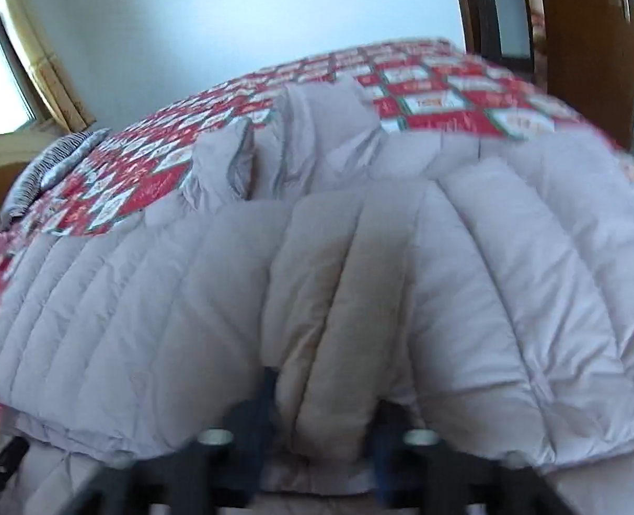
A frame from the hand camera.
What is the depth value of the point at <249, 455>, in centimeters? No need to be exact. 7 centimeters
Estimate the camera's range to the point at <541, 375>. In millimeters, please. 80 millimeters
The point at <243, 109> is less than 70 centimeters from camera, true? yes
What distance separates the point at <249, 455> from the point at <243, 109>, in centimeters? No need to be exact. 54 centimeters
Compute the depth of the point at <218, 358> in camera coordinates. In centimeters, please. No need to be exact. 11 centimeters
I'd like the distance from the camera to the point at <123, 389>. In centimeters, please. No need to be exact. 11 centimeters
